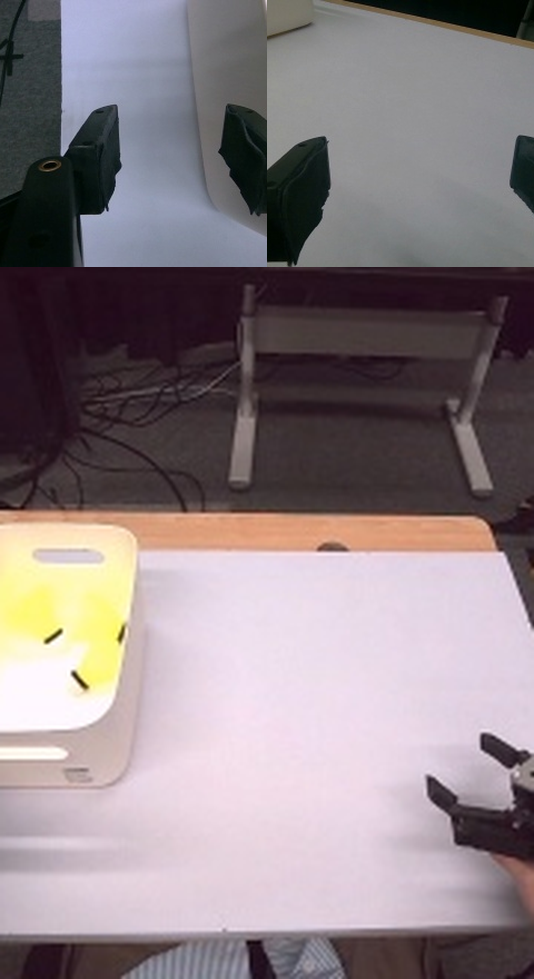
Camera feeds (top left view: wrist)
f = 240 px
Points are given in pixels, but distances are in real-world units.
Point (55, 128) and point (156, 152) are 72.5 cm apart.
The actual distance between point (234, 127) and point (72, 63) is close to 19.5 cm.
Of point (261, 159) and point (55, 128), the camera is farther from point (55, 128).
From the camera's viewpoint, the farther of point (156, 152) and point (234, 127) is point (156, 152).
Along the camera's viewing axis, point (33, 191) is 6.7 cm out.
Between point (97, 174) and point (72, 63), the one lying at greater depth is point (72, 63).
